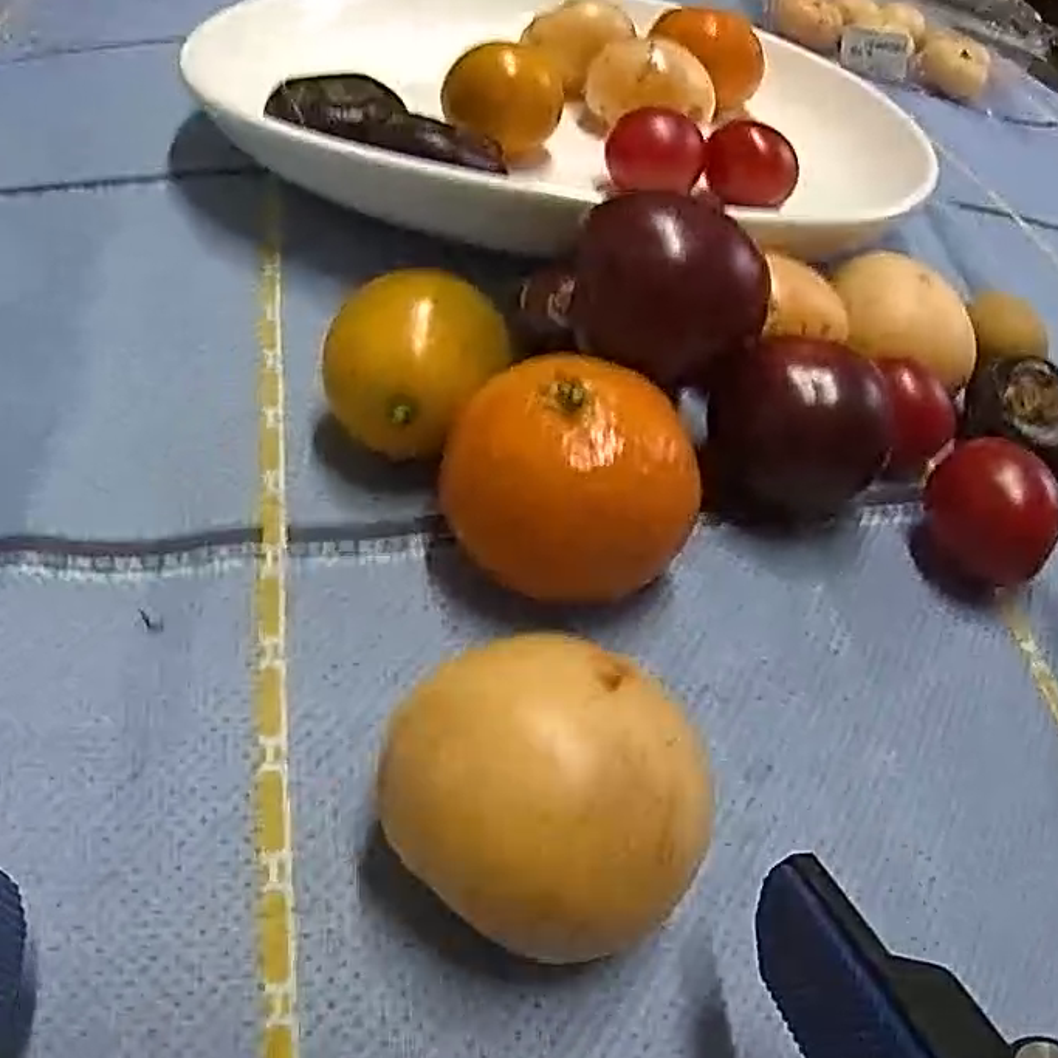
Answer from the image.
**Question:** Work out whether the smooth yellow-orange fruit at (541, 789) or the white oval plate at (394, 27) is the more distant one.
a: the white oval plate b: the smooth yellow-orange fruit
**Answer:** a

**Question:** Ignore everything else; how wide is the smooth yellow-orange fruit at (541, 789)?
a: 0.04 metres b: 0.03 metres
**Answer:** a

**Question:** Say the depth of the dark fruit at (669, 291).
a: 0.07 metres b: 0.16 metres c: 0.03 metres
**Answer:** b

